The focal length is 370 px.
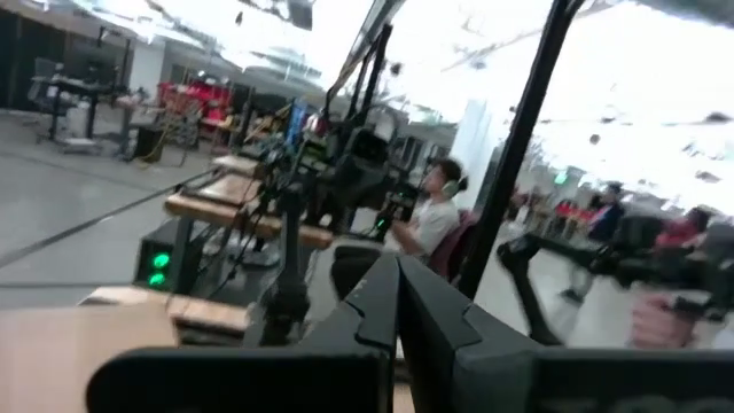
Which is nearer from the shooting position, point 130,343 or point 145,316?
point 130,343

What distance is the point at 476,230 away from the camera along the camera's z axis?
764mm

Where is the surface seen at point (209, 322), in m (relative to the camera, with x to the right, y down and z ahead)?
(-0.347, 0.245, 0.802)

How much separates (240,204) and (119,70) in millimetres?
4674

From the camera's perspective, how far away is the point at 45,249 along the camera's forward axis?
265.1cm

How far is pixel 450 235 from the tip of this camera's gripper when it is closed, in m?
2.103

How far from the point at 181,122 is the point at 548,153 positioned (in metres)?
5.092

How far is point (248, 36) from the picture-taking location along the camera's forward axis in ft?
16.679

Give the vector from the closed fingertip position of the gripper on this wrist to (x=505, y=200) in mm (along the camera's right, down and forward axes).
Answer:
(257, -38, 622)

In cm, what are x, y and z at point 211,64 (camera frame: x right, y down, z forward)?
(-221.7, -203.5, 518.8)

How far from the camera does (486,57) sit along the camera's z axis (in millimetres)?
4758

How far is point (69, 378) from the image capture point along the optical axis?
15.73 inches

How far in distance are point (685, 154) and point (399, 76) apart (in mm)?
3403

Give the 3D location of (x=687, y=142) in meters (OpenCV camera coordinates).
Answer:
(3.367, -0.708, 3.891)

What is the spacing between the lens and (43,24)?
4826 millimetres

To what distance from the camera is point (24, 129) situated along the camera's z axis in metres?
5.237

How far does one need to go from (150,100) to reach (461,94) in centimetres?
436.3

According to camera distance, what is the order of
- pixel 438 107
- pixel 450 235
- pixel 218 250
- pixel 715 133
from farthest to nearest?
pixel 438 107 > pixel 715 133 > pixel 218 250 > pixel 450 235

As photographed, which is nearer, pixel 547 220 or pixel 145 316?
pixel 145 316

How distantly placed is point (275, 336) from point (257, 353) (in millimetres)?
777

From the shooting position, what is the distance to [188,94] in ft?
17.333

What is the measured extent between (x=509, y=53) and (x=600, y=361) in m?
5.302

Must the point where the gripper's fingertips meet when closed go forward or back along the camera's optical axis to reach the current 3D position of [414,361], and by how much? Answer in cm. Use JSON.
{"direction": "back", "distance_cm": 2.6}

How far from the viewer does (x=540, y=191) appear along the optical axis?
4.828 meters

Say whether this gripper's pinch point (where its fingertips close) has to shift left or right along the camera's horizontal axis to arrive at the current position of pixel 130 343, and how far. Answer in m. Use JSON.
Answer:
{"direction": "left", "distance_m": 0.319}

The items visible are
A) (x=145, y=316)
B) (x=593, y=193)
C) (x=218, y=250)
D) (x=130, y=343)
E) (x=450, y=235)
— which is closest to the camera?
(x=130, y=343)

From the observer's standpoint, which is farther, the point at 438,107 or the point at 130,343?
the point at 438,107
